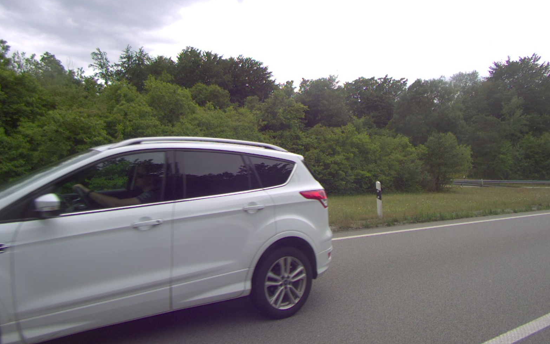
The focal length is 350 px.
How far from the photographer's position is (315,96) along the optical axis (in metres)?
65.1

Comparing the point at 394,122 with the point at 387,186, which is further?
the point at 394,122

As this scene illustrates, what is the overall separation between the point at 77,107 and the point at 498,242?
16.0 metres

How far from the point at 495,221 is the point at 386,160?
61.2 feet

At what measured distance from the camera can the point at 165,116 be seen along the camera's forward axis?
61.1 feet

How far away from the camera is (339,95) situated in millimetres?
63844

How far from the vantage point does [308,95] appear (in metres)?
63.6

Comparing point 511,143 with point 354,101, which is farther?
point 354,101

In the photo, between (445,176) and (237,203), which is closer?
(237,203)

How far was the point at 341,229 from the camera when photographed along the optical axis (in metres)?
3.84

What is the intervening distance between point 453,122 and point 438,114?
144 inches

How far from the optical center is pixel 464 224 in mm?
9105

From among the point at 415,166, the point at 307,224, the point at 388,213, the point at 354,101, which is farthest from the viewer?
the point at 354,101

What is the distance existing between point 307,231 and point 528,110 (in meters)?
76.0

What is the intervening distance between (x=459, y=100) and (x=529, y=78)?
1388 cm

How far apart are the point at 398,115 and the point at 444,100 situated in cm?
703

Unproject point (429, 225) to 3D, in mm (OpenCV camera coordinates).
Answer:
(3806, 1268, 8855)

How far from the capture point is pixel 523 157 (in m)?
49.4

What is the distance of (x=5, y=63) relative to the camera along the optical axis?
16.0 m

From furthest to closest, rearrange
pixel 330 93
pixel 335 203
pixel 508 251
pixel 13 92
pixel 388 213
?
pixel 330 93
pixel 13 92
pixel 508 251
pixel 388 213
pixel 335 203

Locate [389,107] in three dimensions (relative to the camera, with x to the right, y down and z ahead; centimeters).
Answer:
(2123, -1164, 6550)

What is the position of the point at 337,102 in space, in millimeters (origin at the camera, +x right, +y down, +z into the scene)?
(10714, -11530, 60597)

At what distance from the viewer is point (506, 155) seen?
4860 cm
